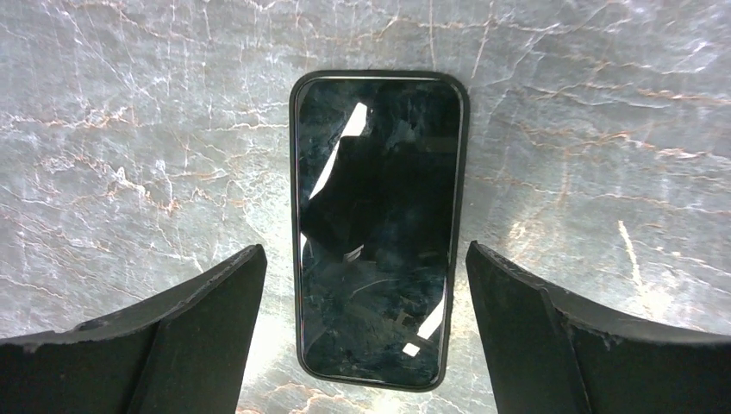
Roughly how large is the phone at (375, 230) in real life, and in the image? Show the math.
True size ~ 15.2 cm
Edges: (372, 384), (380, 70)
Apparent size = sqrt((380 - 372)**2 + (384 - 70)**2) = 314 px
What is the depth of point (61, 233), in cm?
21.4
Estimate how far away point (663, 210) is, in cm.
15.5
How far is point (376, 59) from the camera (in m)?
0.160
